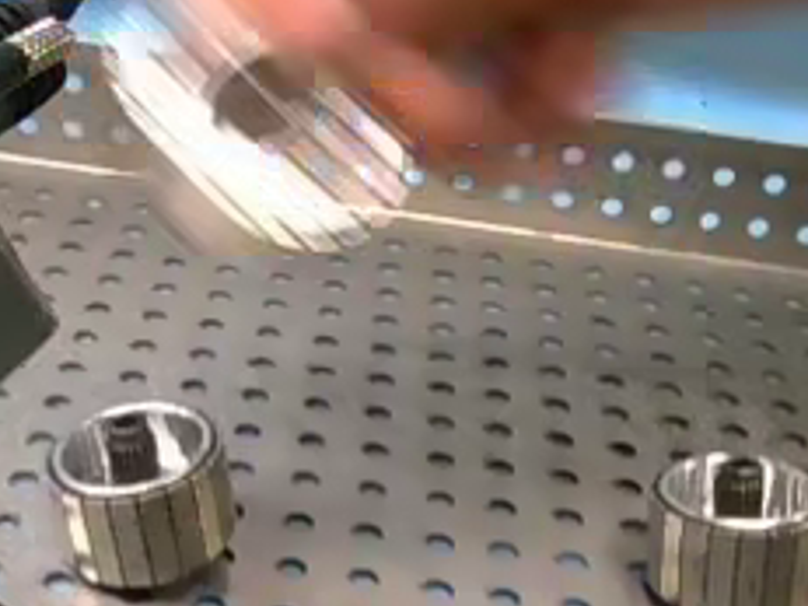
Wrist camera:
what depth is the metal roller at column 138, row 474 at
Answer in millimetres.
264 millimetres
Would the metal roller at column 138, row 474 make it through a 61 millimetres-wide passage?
Yes
